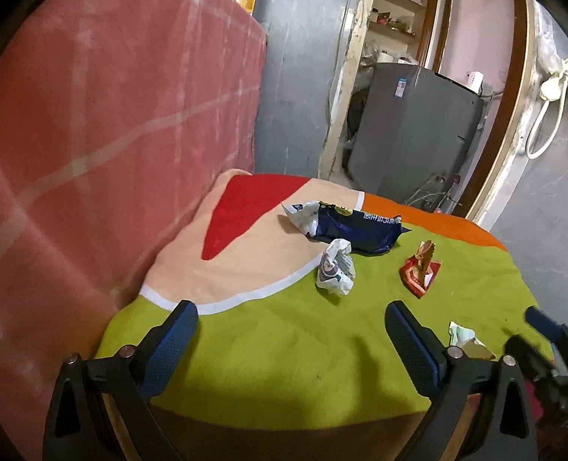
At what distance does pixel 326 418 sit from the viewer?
9.0 cm

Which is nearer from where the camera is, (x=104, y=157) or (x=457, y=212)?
(x=104, y=157)

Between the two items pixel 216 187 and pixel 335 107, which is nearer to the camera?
pixel 216 187

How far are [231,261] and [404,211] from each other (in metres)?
0.25

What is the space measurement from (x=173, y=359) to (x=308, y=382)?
7.3 cm

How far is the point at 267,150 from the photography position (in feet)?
2.10

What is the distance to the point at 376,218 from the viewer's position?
0.625ft

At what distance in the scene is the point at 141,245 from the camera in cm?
15.2

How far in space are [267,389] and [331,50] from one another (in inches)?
26.19

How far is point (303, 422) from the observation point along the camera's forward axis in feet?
0.29

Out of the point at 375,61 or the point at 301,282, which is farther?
the point at 375,61

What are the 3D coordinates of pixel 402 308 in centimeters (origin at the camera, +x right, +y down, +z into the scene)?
(5.7, 3.7, 9.5)

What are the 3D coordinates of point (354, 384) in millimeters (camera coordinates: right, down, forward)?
(41, 90, 108)

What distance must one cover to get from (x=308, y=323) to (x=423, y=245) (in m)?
0.14

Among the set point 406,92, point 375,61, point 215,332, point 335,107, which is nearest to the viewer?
point 215,332

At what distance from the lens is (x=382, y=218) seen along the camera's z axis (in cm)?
19.2

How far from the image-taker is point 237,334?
12.0 cm

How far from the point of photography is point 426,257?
0.18 metres

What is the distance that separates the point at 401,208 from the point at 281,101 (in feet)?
1.44

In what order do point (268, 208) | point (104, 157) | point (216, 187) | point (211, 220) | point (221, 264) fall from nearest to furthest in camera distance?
point (104, 157) → point (221, 264) → point (211, 220) → point (268, 208) → point (216, 187)

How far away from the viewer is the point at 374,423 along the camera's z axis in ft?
0.29

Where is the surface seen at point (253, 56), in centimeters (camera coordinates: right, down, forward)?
(-5.5, -30.9, 31.8)

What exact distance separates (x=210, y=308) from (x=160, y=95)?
14.8 cm
